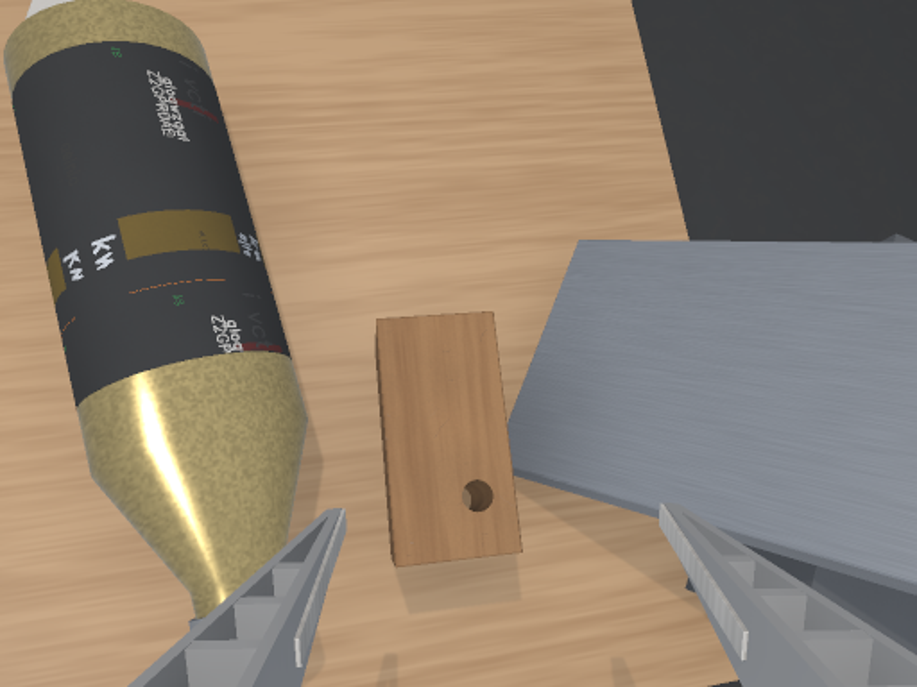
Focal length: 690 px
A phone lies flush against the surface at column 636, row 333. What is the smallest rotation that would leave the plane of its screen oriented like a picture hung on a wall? Approx. 45°
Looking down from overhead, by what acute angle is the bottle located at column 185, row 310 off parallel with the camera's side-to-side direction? Approx. 72°
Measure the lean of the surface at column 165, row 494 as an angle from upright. Approx. 59°
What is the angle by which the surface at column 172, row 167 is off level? Approx. 28°
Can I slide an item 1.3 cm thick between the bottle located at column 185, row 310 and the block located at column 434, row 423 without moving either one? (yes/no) Yes
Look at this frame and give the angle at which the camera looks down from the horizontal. Approx. 74°
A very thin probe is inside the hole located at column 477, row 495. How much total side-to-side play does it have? Approx. 0.9 cm
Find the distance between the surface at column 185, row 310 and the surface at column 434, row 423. Approx. 7.5 cm
